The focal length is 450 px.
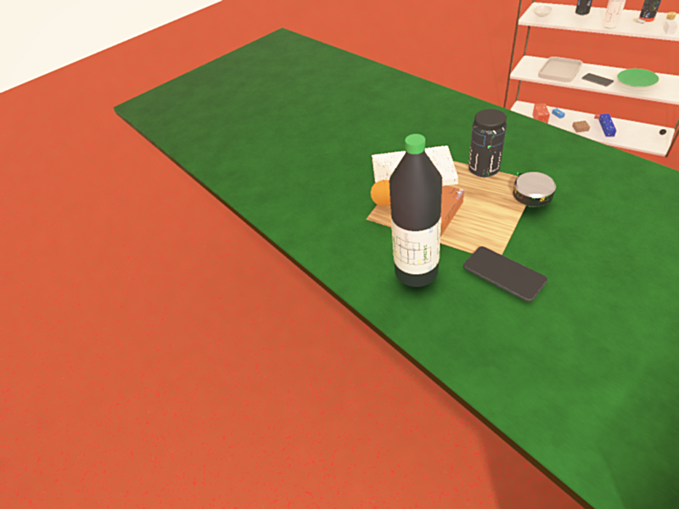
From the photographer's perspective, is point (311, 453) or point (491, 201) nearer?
point (491, 201)

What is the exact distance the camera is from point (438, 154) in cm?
113.8

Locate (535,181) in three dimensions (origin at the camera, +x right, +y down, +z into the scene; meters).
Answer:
(0.433, -0.162, 1.001)

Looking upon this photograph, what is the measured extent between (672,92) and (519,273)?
78.34 inches

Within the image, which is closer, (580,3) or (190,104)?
(190,104)

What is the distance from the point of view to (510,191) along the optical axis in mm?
1040

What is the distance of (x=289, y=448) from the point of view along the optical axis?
5.208 ft

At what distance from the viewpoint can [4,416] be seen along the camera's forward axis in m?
1.819

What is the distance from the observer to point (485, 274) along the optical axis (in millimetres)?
882

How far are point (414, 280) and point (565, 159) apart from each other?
529 millimetres

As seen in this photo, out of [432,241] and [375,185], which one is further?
[375,185]

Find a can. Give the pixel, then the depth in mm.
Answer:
[534,189], 984 mm

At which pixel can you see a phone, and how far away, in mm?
(506,273), 877 mm

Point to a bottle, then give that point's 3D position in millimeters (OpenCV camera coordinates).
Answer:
(416, 215), at (127, -65, 752)

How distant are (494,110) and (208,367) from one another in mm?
1443

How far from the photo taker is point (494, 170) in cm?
106.6

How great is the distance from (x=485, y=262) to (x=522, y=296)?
101mm

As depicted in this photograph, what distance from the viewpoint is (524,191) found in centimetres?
98.4

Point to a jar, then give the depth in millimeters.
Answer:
(487, 142), 1006 millimeters

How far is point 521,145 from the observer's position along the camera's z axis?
114.7 centimetres

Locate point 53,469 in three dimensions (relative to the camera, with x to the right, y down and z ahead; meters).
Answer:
(-1.036, 0.781, 1.648)
